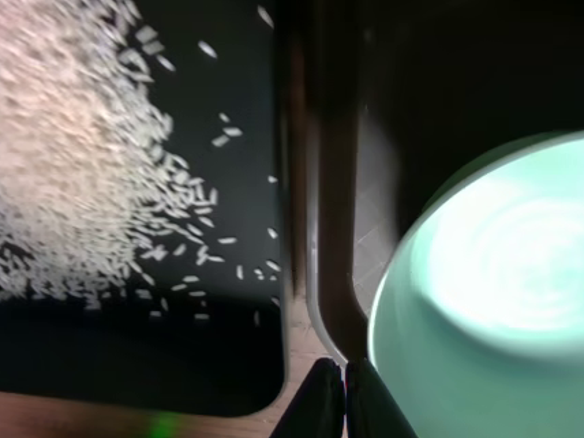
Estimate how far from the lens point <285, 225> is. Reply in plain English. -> 167 millimeters or so.
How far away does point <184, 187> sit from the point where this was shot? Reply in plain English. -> It's roughly 170 millimeters from the lens.
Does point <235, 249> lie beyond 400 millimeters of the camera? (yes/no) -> no
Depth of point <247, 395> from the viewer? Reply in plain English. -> Roughly 165 millimeters from the viewpoint.
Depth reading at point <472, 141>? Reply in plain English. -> The depth is 140 millimeters.
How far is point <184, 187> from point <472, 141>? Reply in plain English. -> It comes to 104 millimeters.
